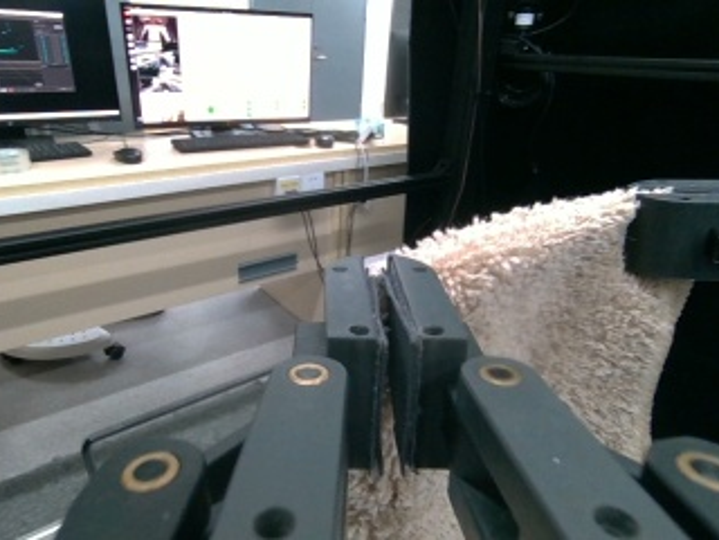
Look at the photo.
Measured from the camera, the keyboard seen at <237, 140> is 59.2 inches away.
The z-distance from the camera to the desk seen at <108, 178> is 44.7 inches.
The point at <605, 235> is at a depth of 5.9 inches.
Along the camera's viewing axis, the point at <619, 311> is 6.3 inches out.
From where the picture was taken, the point at <524, 275> is about 5.5 inches away.
The depth of the point at <214, 194> is 51.2 inches.
